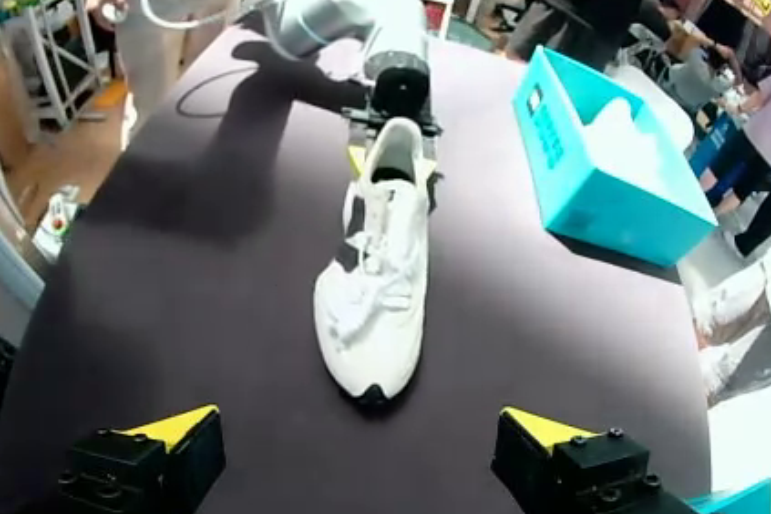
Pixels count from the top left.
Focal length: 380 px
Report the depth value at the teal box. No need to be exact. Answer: approximately 0.46 m
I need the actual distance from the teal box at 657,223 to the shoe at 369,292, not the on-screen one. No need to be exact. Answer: approximately 0.47 m
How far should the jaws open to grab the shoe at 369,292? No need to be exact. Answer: approximately 0.09 m
